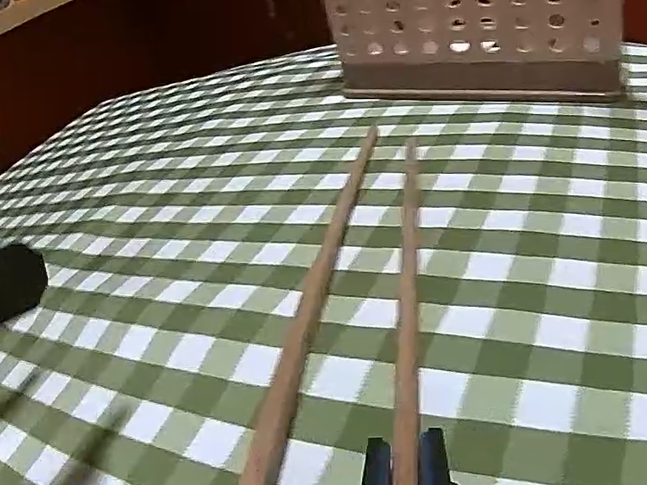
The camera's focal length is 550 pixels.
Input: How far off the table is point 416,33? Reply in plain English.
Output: Measured up from the table, point 416,33 is at 1.7 inches.
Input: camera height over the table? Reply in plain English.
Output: The camera is 4.4 inches above the table.
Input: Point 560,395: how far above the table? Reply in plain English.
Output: Measured up from the table, point 560,395 is at 0.0 inches.
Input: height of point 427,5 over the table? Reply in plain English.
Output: Point 427,5 is 2.3 inches above the table.
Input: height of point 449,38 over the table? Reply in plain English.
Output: Relative to the table, the height of point 449,38 is 1.5 inches.
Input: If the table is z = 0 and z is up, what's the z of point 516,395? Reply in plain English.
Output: Point 516,395 is 0.0 inches above the table.
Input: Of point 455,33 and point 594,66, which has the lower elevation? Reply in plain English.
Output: The one that's lower is point 594,66.
